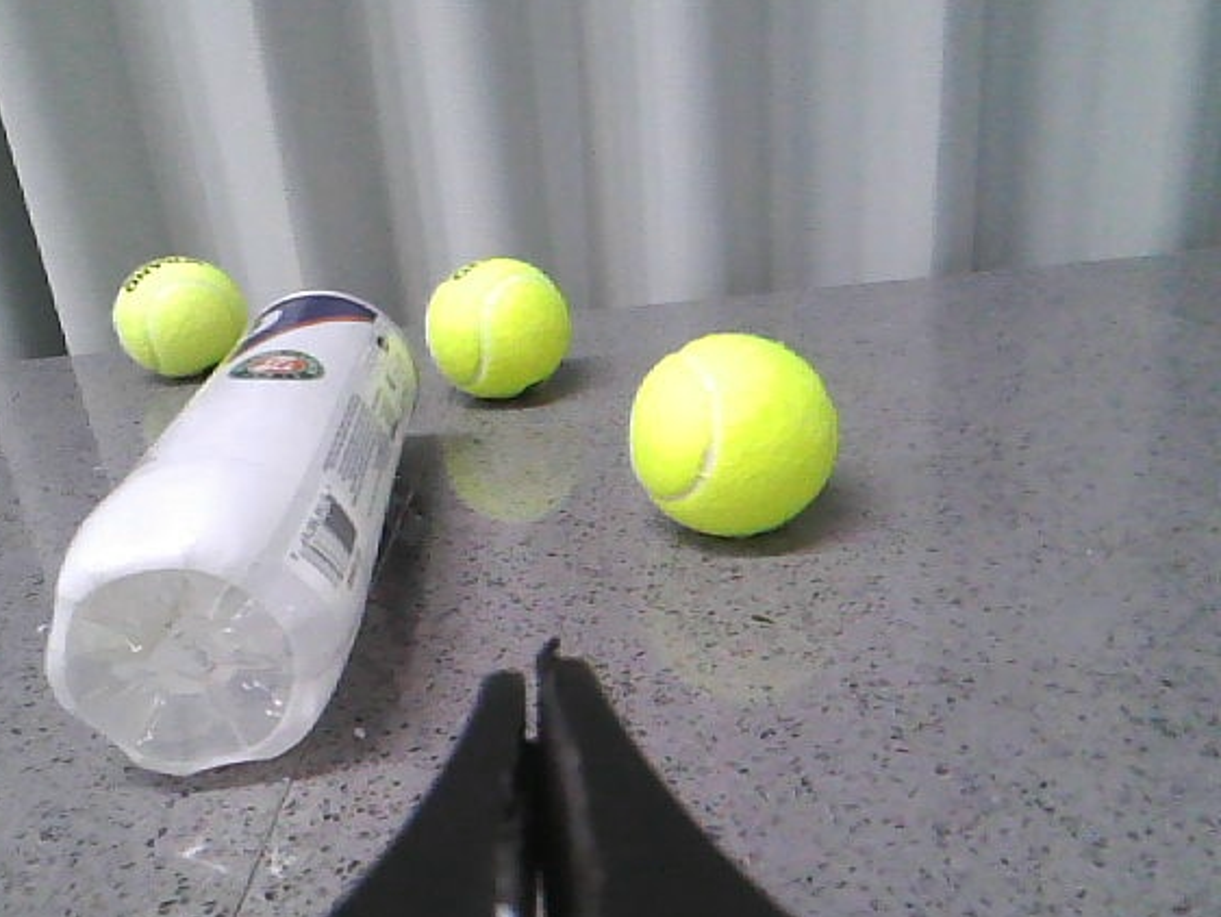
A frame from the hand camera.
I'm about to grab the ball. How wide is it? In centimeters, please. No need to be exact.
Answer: About 7 centimeters, judging by the image.
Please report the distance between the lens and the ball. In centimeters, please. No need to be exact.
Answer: The camera is 33 centimeters from the ball.
